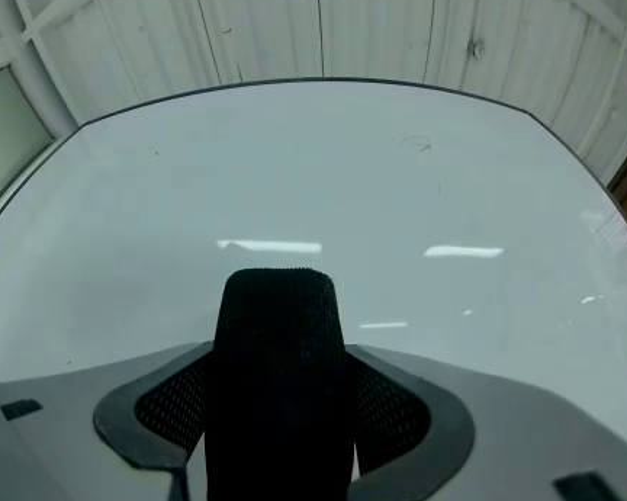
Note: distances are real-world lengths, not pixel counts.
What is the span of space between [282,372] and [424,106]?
0.436 m

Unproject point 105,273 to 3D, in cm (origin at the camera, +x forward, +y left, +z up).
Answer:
(13.3, 16.9, -2.3)

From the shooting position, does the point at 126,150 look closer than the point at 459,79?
Yes

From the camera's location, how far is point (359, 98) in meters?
0.330

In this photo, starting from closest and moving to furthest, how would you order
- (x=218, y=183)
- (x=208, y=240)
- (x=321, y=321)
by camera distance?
(x=321, y=321), (x=208, y=240), (x=218, y=183)

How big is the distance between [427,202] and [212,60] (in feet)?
5.802

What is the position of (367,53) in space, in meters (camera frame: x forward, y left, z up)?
(1.189, -0.432, 1.348)

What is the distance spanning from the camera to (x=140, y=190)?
0.609 feet

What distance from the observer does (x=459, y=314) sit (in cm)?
13.1

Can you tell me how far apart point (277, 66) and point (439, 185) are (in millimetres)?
1585

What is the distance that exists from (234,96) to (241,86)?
62 millimetres

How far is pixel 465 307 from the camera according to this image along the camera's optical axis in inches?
5.24

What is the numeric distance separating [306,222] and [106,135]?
46.0 centimetres

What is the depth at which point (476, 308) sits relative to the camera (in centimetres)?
13.3

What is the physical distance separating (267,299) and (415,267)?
105 millimetres

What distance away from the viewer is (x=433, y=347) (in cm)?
12.0

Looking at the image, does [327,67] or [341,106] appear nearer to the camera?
[341,106]

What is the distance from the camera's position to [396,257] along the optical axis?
0.152 metres

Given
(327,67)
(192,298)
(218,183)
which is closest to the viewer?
(192,298)

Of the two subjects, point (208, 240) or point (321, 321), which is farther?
point (208, 240)

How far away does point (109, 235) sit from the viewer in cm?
15.2

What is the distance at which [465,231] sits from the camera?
16.9 centimetres

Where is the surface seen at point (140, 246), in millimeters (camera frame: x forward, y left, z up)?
(148, 143, 1)
